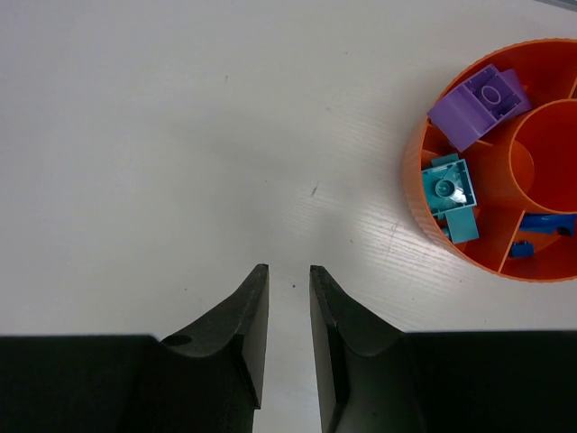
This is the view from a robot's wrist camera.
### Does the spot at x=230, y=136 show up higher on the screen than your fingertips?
yes

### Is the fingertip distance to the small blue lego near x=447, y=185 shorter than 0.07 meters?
no

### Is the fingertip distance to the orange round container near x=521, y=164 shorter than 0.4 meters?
yes

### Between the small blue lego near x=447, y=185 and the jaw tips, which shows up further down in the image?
the jaw tips

